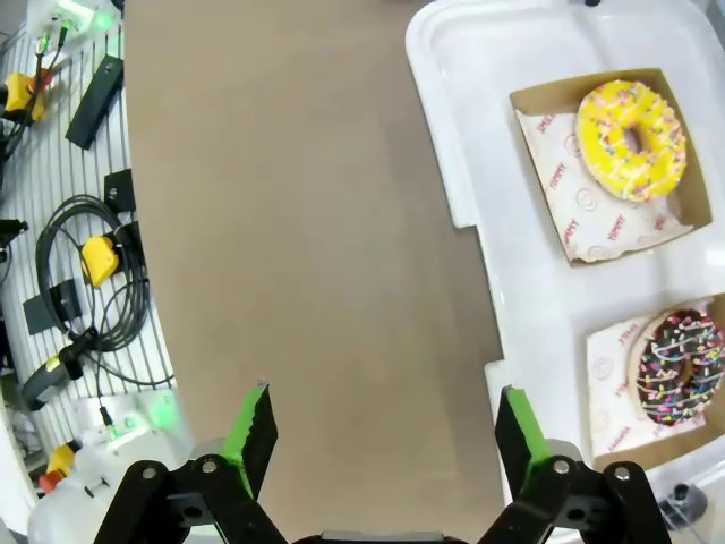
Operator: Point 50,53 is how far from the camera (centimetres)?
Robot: Around 47.2 cm.
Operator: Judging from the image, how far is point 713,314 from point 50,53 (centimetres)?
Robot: Somewhere around 93.6 cm.
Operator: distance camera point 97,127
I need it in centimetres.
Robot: The depth is 50.4 cm.
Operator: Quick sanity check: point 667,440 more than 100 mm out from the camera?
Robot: Yes.
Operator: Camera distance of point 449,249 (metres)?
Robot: Somewhere near 0.301 m.
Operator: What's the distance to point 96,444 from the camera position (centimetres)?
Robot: It's roughly 47.5 cm from the lens.
